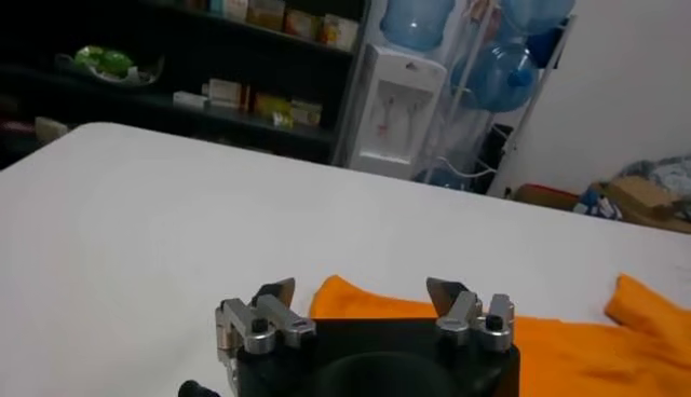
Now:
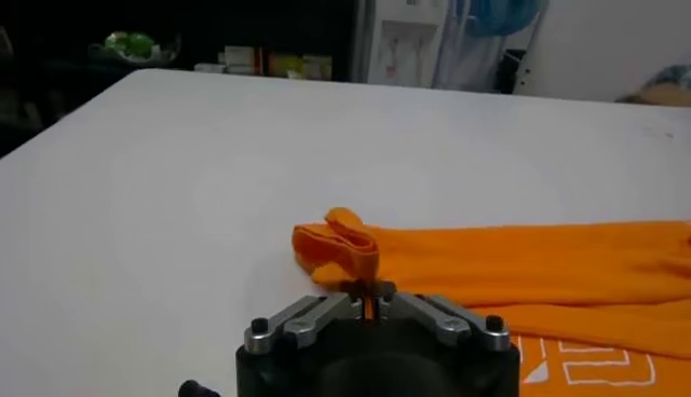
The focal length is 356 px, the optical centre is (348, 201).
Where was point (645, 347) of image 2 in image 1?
out of view
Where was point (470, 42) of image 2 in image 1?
[462, 111]
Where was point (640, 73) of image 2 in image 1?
[614, 163]
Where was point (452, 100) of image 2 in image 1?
[469, 208]
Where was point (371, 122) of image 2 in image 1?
[381, 240]
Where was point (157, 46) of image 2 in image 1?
[134, 68]
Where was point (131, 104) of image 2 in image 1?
[63, 181]
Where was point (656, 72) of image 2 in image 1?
[628, 164]
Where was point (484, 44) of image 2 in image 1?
[474, 114]
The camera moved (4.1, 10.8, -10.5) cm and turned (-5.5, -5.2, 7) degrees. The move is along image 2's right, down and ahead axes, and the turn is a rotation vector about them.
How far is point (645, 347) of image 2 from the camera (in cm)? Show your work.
Same point in image 1: out of view, so can't triangulate
Depth by eye ~ 24.3 cm
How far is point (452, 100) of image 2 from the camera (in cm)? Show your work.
Same point in image 1: (469, 208)
Lens distortion: small
Corrected for the turn = (469, 208) rotated by (5.5, 5.2, -7) degrees = (505, 156)
Parallax in y = 156 - 100 = 56 px
Pixels from centre = 156 - 201 = -45 px
Depth = (focal length * move down - pixels from centre * move ahead) / parallax = (356 * 10.8 - (-45) * (-10.5)) / 56 = (3844.8 - 472.5) / 56 = 3372.3 / 56 = 60.2 cm
